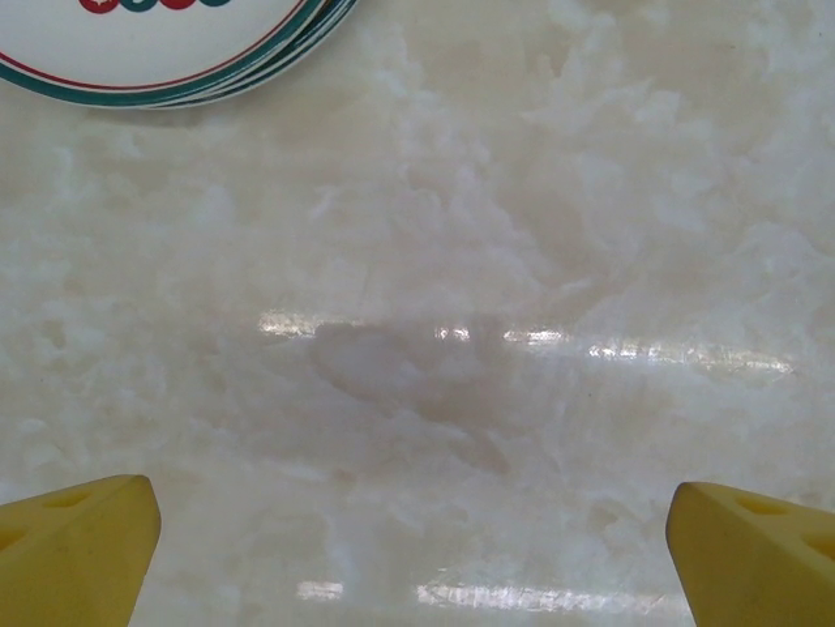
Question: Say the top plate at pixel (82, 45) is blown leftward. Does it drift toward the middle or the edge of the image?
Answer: The edge

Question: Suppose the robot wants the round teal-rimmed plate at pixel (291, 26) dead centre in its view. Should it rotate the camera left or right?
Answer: Left

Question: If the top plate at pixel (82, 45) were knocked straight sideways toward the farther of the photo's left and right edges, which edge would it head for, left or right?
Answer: Right

